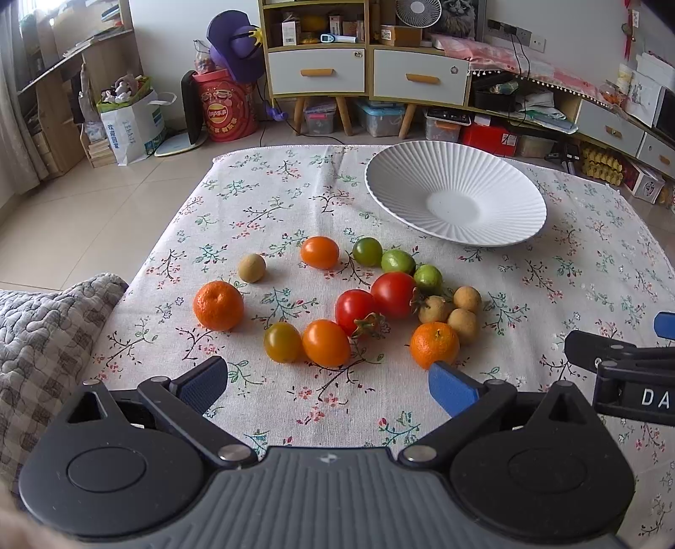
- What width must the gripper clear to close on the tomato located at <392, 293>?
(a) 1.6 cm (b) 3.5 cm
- b
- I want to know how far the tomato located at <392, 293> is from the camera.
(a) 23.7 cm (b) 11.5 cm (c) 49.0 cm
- a
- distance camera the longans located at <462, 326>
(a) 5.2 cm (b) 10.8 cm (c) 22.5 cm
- c
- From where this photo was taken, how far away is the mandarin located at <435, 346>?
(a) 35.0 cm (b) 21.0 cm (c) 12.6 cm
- b
